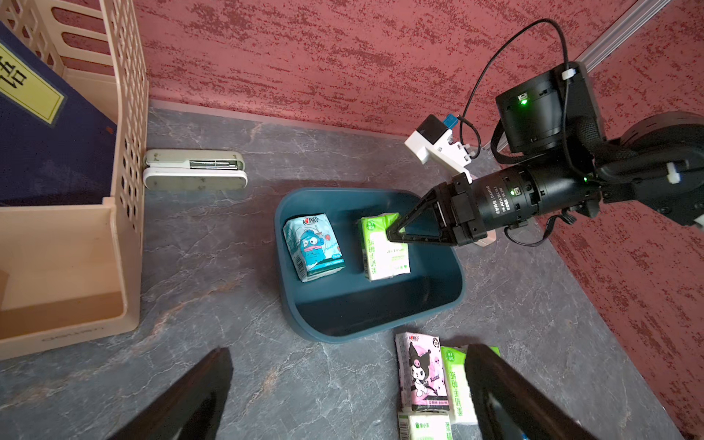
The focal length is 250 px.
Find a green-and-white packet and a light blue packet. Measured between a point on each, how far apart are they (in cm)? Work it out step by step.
Green-and-white packet: pixel (382, 259), depth ≈ 31.0 cm
Light blue packet: pixel (314, 246), depth ≈ 29.2 cm
Offset across the image ≈ 8.4 cm
Depth offset = 31.0 - 29.2 = 1.8 cm
Straight-line distance = sqrt(offset across the image^2 + depth offset^2) = sqrt(8.4^2 + 1.8^2) = 8.6 cm
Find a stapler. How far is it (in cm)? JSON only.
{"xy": [195, 169], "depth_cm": 28.8}
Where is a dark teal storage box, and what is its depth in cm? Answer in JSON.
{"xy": [365, 330], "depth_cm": 23.5}
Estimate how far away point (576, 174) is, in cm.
23.2
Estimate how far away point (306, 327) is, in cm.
21.5
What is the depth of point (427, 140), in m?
0.296
